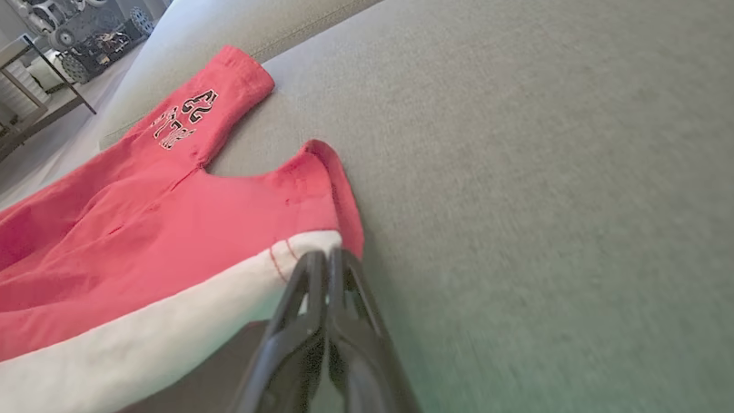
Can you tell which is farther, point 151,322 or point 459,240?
point 459,240

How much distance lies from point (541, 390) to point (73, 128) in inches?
103.17

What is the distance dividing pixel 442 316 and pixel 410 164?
0.265ft

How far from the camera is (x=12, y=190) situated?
188.5 centimetres

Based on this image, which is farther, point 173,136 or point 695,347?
point 173,136

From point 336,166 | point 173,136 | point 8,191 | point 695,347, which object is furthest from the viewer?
point 8,191

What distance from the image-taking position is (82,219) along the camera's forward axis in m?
0.28

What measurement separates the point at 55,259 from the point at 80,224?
0.03 m

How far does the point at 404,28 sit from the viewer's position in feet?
1.07

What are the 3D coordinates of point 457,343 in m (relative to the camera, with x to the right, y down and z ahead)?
(0.030, 0.046, 0.151)

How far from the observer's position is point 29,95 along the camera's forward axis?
2810 mm

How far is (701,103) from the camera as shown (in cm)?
17.7

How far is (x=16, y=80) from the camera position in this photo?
2.75 meters

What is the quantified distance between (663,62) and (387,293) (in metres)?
0.15

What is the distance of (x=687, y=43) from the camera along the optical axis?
203mm

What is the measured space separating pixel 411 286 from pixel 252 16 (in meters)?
0.60

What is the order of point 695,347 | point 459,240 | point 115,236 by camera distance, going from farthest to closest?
point 115,236 > point 459,240 > point 695,347

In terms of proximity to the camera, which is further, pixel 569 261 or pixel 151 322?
pixel 569 261

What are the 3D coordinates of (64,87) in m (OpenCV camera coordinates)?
(-2.284, -0.906, 3.179)

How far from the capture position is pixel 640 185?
0.16 metres

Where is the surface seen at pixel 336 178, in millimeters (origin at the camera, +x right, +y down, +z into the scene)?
(-14, -13, 207)

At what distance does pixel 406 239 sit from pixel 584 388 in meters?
0.08

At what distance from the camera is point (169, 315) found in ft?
0.41
